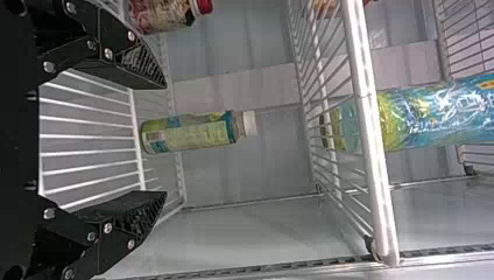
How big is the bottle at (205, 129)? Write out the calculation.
Actual size ≈ 17.4 cm
Endpoints: (142, 137), (255, 124)
Apparent size = √((255 - 142)² + (137 - 124)²) = 114 px
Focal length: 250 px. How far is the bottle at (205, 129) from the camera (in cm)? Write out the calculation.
Distance = focal length · actual size / apparent size = 250 · 17.4 / 114 = 38.2 cm
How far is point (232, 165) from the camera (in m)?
0.544
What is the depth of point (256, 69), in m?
0.530
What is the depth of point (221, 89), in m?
0.538
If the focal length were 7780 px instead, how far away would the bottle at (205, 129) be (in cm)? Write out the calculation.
Distance = focal length · actual size / apparent size = 7780 · 17.4 / 114 = 1187.5 cm
